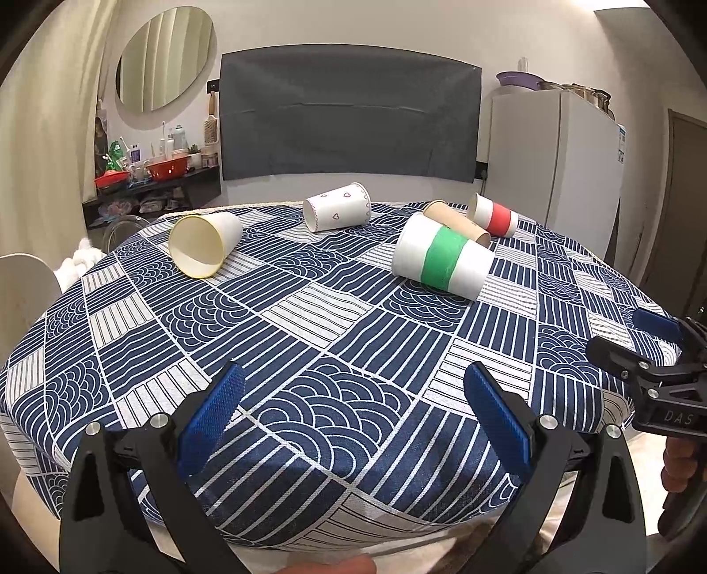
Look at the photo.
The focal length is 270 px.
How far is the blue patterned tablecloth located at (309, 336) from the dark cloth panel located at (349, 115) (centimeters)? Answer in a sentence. The actual distance between the blue patterned tablecloth located at (309, 336) and the dark cloth panel located at (349, 115) is close to 106.4 centimeters.
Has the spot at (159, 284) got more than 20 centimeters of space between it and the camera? yes
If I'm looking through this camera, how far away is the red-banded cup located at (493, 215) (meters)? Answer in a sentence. The distance from the camera to the red-banded cup located at (493, 215) is 0.424 meters.
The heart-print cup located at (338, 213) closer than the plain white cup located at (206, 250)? no
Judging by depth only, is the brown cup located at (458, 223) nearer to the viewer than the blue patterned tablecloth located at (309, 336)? no
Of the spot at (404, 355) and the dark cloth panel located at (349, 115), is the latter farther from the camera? yes
